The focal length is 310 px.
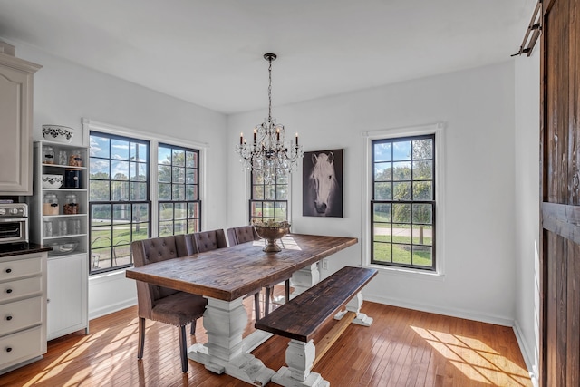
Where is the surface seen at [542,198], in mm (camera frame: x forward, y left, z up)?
(1424, -1174, -25)

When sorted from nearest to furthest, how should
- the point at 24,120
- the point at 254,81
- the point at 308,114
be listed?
the point at 24,120, the point at 254,81, the point at 308,114

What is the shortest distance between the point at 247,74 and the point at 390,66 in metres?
1.64

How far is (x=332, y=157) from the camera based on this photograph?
4359 mm

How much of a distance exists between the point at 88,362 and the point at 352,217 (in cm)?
325

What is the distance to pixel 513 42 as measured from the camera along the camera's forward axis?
2.88 m

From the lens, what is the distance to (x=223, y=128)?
538cm

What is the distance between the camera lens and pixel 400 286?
3895mm

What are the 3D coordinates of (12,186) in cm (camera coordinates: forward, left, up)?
(258, 234, 6)

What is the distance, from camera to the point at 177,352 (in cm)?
274

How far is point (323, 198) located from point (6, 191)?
341 centimetres

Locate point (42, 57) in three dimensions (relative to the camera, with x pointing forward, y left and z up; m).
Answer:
(3.07, 2.48, 1.36)

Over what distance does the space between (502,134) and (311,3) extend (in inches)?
99.6

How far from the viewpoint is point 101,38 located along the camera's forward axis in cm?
279

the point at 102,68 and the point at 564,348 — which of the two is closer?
the point at 564,348

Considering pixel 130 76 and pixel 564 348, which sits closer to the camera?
pixel 564 348

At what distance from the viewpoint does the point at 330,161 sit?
438cm

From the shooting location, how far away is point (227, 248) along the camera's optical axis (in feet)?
11.2

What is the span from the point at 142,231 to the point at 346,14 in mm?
3550

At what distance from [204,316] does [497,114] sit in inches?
143

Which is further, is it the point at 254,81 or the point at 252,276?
the point at 254,81

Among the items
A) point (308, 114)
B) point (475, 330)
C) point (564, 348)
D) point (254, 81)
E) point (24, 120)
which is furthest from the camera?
point (308, 114)

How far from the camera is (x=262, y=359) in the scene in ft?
8.73
